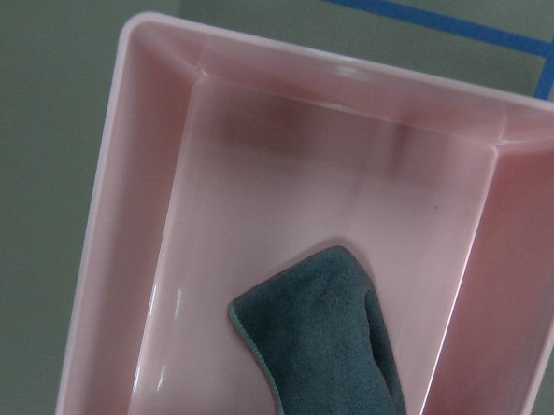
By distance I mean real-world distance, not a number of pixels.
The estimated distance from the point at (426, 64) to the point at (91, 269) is 10 inches.
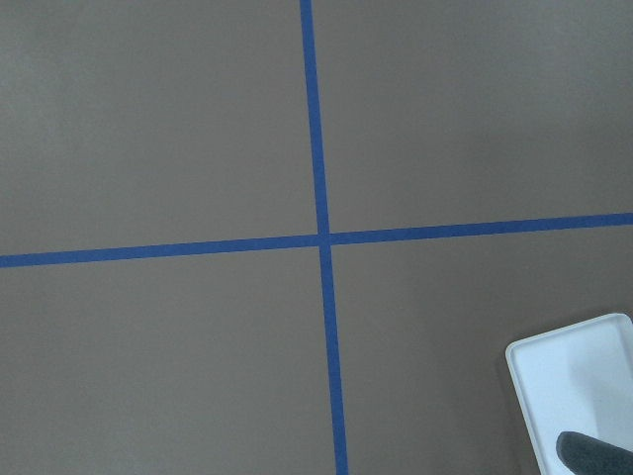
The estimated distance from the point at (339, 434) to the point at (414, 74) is 12 inches.
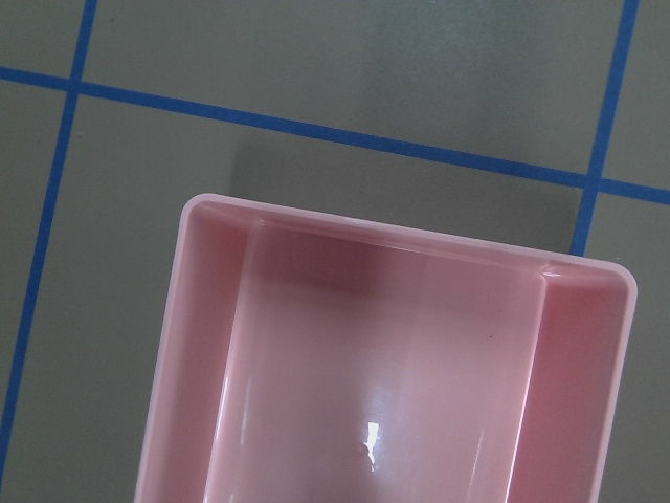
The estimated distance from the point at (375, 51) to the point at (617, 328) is 10 inches.
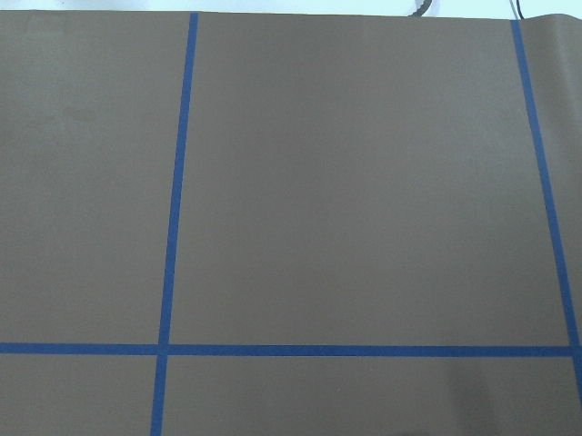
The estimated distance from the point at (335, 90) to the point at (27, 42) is 15 inches.
